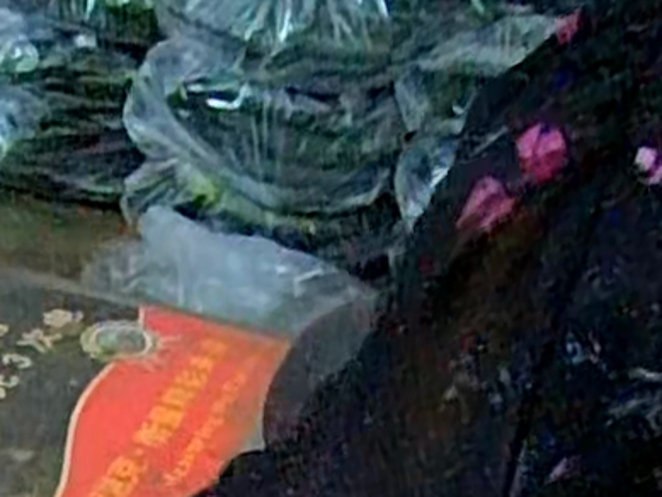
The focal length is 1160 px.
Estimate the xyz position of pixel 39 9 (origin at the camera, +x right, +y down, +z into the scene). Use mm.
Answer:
(-435, -361, 1695)

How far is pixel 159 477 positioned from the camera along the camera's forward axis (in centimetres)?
65.1

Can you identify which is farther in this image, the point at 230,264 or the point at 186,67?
the point at 186,67

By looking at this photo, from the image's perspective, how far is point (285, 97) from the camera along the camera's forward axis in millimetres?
1491

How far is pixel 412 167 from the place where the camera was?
1453 mm

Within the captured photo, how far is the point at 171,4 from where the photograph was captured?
61.62 inches

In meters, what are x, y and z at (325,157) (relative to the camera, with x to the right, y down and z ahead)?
(-0.008, -0.114, 1.475)

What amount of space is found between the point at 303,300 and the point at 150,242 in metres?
0.187

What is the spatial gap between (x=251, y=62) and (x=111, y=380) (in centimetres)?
81.9

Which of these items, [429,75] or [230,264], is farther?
[429,75]

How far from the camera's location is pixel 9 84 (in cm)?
172.2

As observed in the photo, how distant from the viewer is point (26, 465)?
646 mm

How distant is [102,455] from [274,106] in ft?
2.888

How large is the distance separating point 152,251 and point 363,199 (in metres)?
0.330

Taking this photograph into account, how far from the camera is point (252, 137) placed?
1483 millimetres

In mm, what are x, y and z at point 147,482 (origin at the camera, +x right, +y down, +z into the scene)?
(-102, 131, 645)

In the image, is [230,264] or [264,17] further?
[264,17]

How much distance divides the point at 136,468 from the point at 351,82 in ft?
3.027

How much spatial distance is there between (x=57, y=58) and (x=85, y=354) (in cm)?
105.9

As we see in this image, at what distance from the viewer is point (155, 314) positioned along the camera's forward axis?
0.816 m

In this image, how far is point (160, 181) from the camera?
1.532 m
